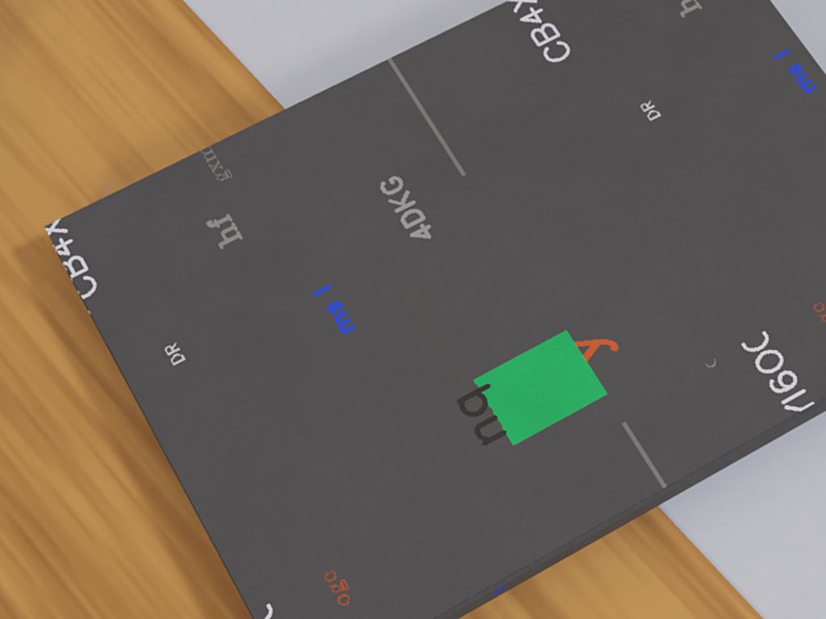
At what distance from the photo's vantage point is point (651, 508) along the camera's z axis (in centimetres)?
36.6

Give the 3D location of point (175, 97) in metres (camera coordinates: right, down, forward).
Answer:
(-0.056, -0.050, 0.404)

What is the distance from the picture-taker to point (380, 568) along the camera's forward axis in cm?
35.2

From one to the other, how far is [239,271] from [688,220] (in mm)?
101

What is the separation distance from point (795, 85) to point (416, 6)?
92 millimetres

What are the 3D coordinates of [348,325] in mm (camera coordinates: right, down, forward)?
(-14, 3, 372)

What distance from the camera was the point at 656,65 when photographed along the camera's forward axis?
1.303 feet

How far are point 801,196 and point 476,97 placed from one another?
7.7 cm

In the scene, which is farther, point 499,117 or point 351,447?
point 499,117

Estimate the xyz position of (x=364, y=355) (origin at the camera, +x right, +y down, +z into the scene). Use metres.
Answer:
(-0.011, 0.010, 0.369)

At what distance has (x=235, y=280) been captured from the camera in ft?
1.232

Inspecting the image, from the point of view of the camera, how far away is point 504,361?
1.211 ft

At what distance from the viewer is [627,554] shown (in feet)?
1.193

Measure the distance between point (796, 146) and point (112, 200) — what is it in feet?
0.510

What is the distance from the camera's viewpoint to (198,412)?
0.364 meters

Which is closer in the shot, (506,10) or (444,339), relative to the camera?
(444,339)

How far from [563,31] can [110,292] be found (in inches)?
4.78

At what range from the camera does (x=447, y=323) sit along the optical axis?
1.221ft

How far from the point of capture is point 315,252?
1.241 feet

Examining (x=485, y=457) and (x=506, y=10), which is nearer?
(x=485, y=457)

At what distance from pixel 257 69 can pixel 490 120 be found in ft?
0.193
